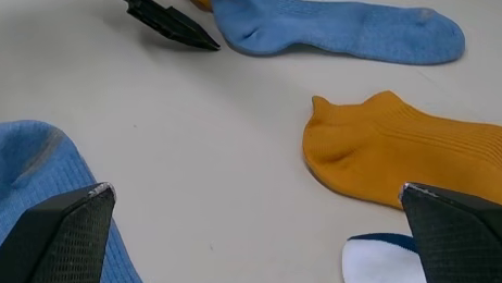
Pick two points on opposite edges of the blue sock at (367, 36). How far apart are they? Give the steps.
Real size ≈ 21.7 cm
Edges: (213, 6), (460, 55)
Apparent size = √((460 − 213)² + (55 − 6)²) = 252 px
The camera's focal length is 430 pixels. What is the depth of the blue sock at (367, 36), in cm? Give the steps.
Depth = focal length × real size ÷ apparent size = 430 × 21.7 ÷ 252 = 37.0 cm
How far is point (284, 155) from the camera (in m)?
0.277
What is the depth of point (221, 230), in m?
0.234
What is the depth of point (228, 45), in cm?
34.9
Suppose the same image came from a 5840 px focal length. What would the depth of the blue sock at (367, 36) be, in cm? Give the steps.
Depth = focal length × real size ÷ apparent size = 5840 × 21.7 ÷ 252 = 502.9 cm
